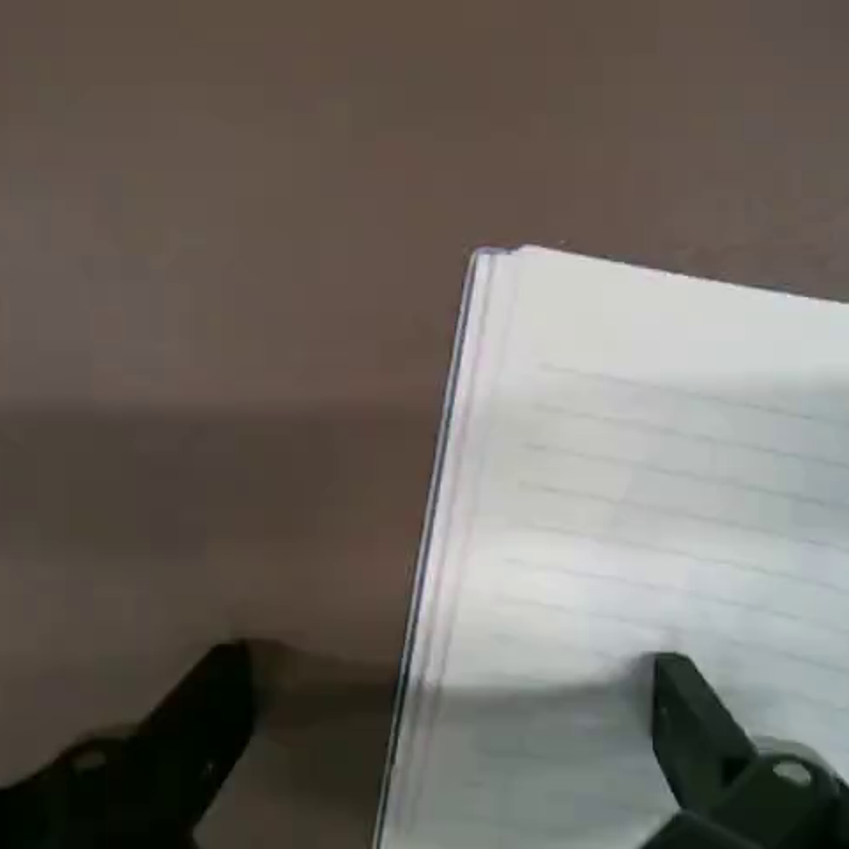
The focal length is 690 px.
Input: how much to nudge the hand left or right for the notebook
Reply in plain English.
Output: From here, 6.7 centimetres right.
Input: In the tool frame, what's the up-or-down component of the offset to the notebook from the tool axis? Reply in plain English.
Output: Estimate: 4.2 centimetres up.
